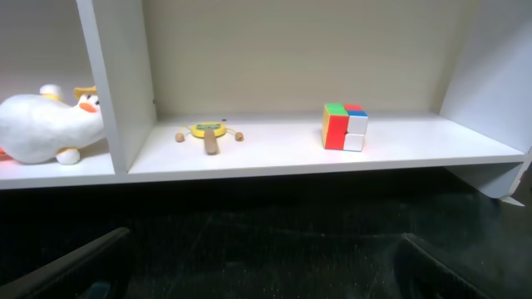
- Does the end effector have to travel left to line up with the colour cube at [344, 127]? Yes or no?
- no
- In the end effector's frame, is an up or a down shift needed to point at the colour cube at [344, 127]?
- down
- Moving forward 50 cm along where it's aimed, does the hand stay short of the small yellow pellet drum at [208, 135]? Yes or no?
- no
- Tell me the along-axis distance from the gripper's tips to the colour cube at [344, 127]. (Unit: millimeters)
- 257 mm
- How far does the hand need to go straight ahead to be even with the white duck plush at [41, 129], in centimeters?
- 18.8 cm
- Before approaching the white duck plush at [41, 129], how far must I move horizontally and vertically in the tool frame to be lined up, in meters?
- left by 0.241 m / down by 0.041 m
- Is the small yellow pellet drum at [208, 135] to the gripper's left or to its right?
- left
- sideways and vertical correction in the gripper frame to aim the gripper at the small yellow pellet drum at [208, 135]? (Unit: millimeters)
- left by 82 mm / down by 84 mm
